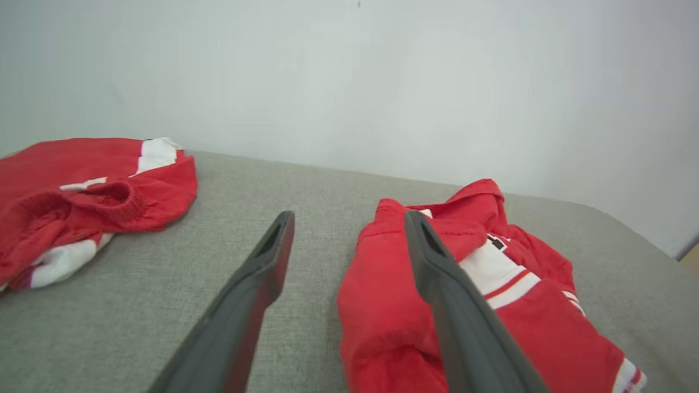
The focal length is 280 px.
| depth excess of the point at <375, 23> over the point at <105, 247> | 27 centimetres |
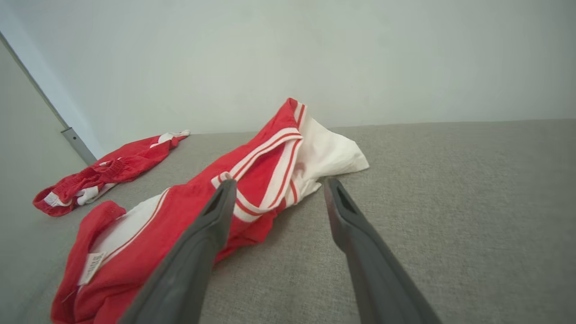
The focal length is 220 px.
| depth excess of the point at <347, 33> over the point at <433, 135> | 13 centimetres |
